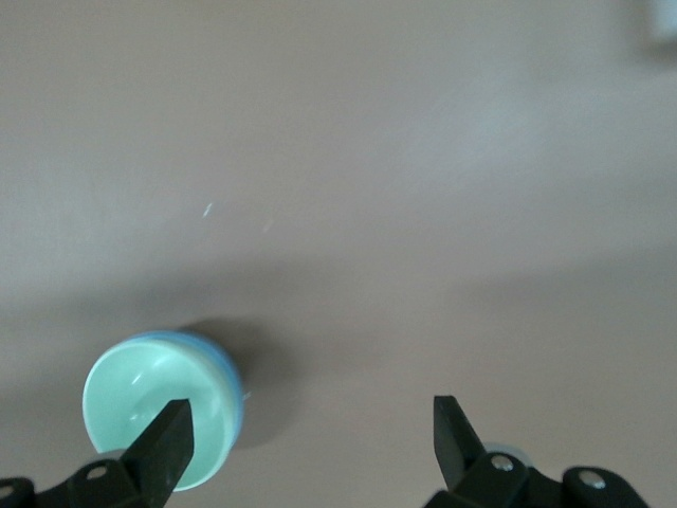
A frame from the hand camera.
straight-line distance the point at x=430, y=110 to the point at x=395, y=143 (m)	0.042
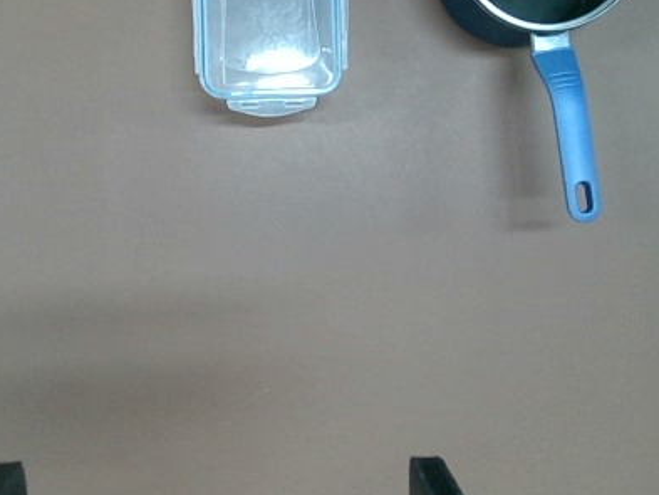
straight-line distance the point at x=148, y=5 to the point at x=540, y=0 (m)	0.377
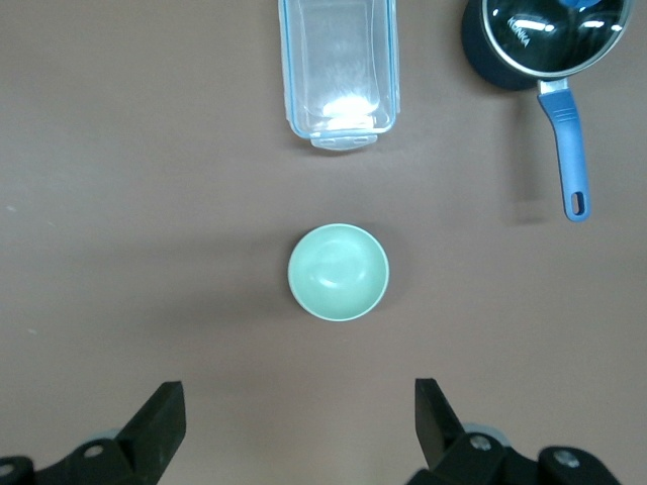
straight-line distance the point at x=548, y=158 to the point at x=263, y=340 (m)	0.490
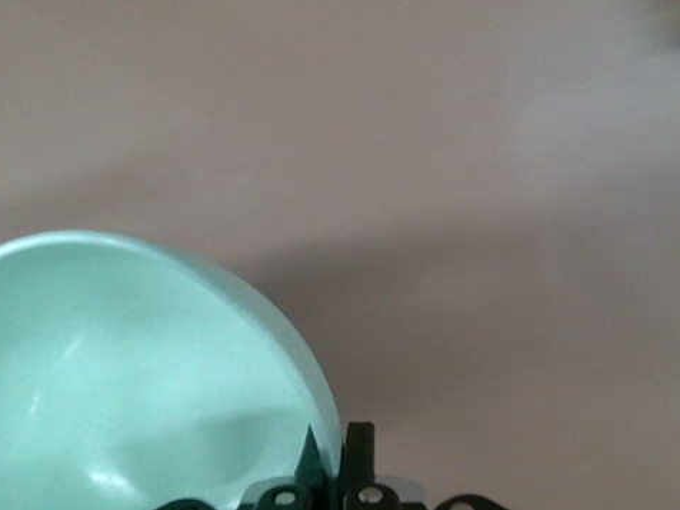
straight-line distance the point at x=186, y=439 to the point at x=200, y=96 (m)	0.280
